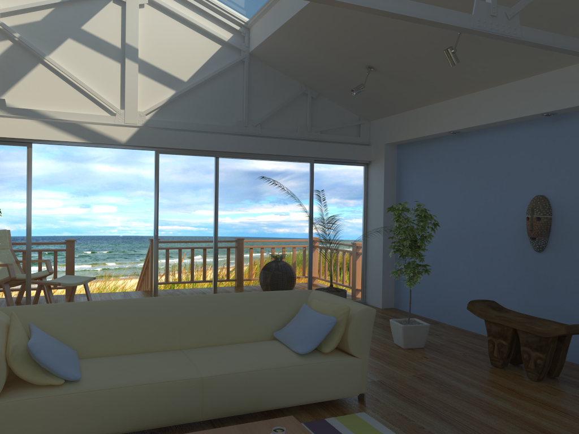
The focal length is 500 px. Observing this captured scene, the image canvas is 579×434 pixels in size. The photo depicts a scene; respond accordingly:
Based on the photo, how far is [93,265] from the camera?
1174cm

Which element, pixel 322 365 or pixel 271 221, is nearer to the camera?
pixel 322 365

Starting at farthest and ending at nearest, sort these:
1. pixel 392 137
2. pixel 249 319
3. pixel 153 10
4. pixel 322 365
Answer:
pixel 392 137 > pixel 153 10 > pixel 249 319 > pixel 322 365

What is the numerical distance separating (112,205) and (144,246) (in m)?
1.23

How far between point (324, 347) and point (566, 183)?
2777mm

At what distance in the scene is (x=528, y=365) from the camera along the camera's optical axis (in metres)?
3.94

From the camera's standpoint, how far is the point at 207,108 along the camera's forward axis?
6092 mm

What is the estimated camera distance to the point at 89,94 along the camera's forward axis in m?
5.55

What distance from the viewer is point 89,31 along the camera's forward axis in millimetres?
5536

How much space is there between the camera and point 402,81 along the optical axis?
552 centimetres

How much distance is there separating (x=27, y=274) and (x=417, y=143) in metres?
4.79

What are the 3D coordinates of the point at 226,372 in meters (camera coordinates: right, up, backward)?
(-0.37, -0.92, -2.96)

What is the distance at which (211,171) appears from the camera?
20.0 ft

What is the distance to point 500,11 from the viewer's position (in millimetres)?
2654

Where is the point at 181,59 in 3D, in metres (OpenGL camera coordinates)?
(-1.29, 1.88, -5.95)

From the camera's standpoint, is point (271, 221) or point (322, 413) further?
point (271, 221)

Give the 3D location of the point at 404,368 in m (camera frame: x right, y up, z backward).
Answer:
(0.95, -1.26, -4.15)

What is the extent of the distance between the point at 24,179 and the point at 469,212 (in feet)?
15.8

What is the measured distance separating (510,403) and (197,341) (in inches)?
86.4

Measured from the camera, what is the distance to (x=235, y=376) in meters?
2.97

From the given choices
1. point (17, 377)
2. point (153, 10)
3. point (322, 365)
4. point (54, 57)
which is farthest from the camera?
point (153, 10)

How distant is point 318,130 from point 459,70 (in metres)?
2.18
